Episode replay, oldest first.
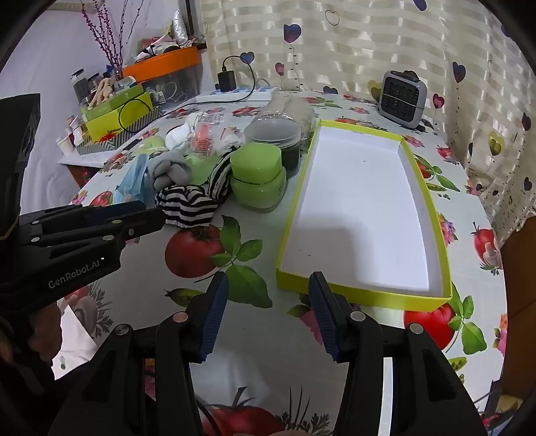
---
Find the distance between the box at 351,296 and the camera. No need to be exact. 0.14 m
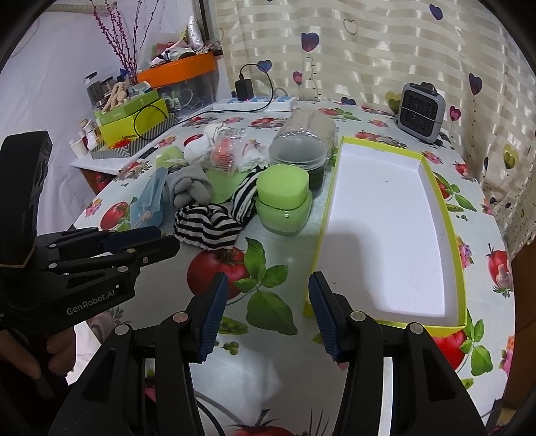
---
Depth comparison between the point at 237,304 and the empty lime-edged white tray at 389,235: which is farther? the empty lime-edged white tray at 389,235
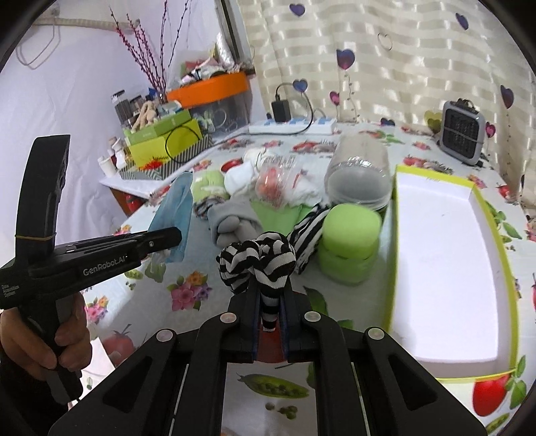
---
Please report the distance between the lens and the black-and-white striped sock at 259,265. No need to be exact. 0.10 m
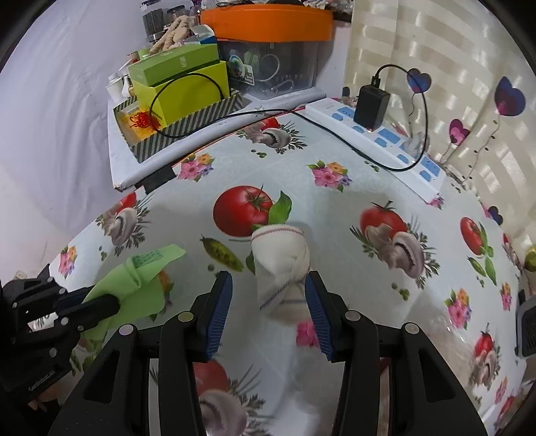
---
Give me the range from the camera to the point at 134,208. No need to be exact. 0.23 m
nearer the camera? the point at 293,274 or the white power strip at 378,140 the point at 293,274
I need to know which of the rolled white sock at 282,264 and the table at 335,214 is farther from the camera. the table
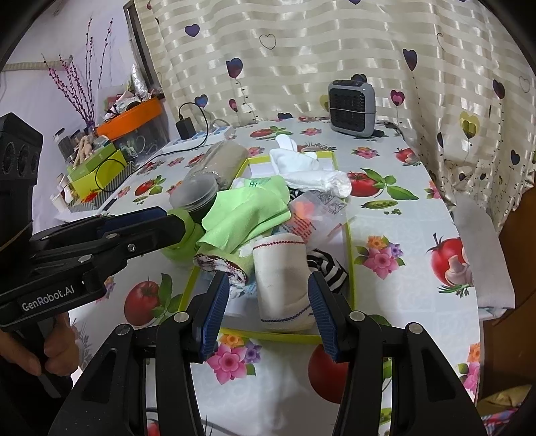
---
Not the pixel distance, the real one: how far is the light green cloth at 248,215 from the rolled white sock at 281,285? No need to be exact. 0.06 m
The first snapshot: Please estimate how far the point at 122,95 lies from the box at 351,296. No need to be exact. 0.73 m
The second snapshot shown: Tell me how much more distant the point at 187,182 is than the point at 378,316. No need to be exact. 0.08 m
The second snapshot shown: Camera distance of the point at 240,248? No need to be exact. 0.22 m
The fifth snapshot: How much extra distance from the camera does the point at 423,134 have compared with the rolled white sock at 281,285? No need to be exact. 0.27 m
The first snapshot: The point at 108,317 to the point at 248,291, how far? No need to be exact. 0.15 m
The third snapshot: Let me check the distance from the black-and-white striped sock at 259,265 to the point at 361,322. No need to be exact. 0.11 m
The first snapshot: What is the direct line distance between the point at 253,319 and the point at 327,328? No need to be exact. 0.09 m
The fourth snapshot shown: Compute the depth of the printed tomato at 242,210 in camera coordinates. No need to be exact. 0.22 m
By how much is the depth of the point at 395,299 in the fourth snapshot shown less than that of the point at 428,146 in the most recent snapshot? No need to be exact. 0.24 m
